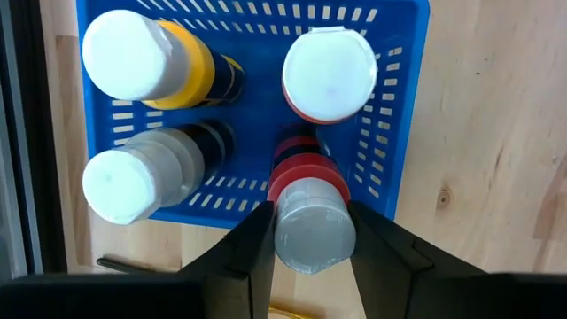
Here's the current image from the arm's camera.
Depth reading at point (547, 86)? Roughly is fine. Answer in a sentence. I'd say 17 centimeters.
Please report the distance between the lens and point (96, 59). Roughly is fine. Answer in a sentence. I'd say 9 centimeters.
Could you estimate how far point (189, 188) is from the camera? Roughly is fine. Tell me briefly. 12 centimeters from the camera.
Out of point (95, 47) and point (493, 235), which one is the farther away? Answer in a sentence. Point (493, 235) is further.
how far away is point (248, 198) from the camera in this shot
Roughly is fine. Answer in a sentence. It's roughly 17 centimeters from the lens.
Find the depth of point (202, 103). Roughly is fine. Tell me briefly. Looks like 13 centimeters.
